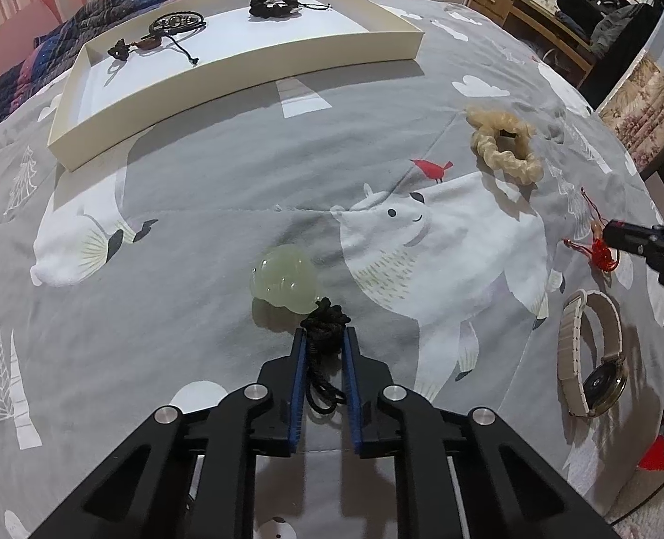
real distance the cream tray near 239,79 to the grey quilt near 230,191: 9.9 centimeters
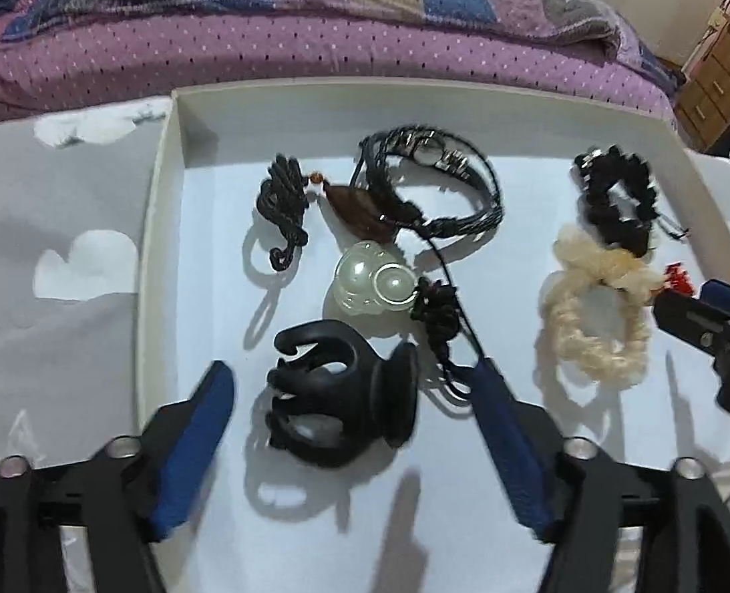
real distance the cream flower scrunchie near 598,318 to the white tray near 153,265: 19.6 centimeters
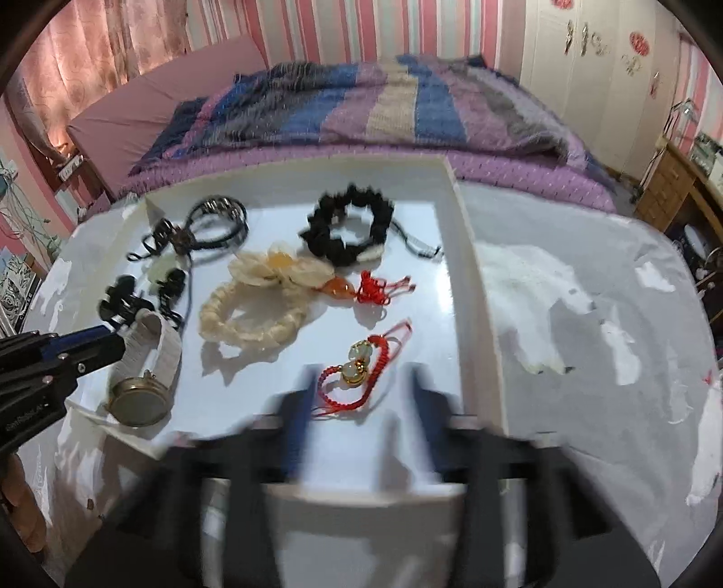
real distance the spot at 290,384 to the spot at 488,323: 11.5 centimeters
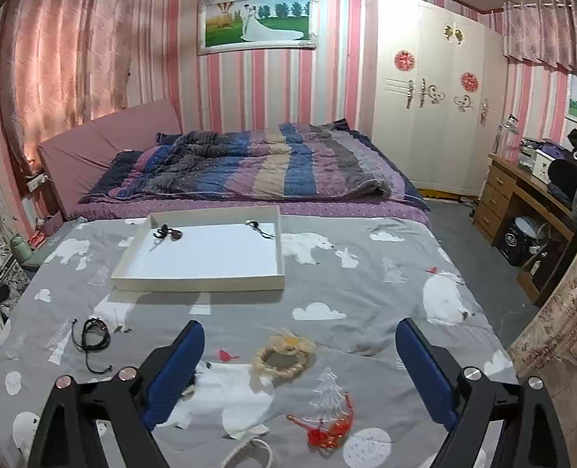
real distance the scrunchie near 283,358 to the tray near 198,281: 19.1 centimeters
